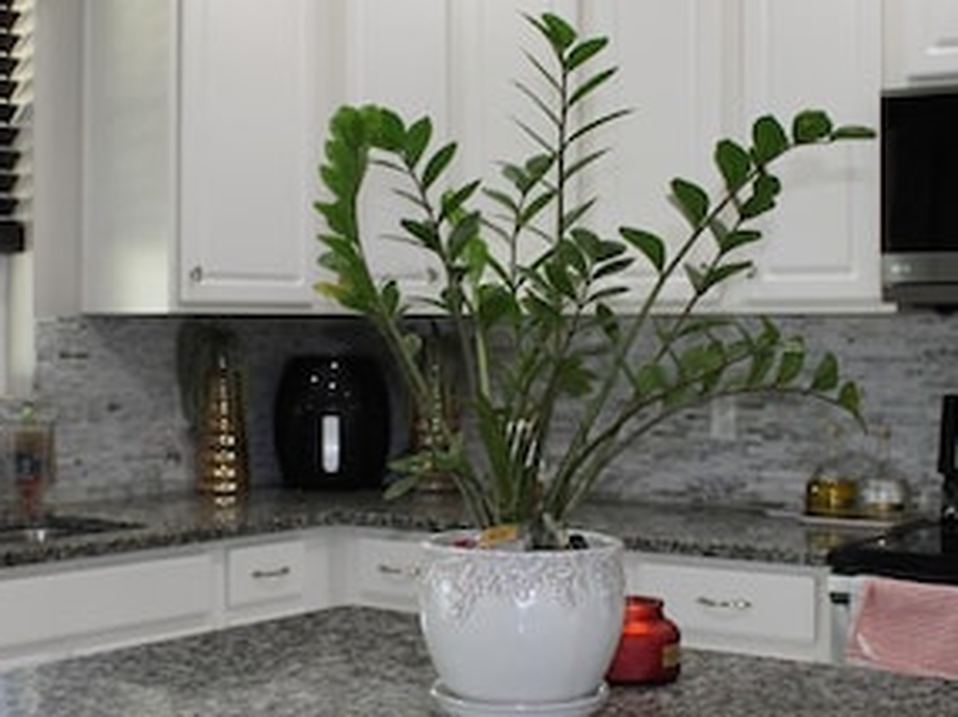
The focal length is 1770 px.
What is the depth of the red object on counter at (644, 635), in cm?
204.1
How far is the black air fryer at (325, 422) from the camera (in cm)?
463.7
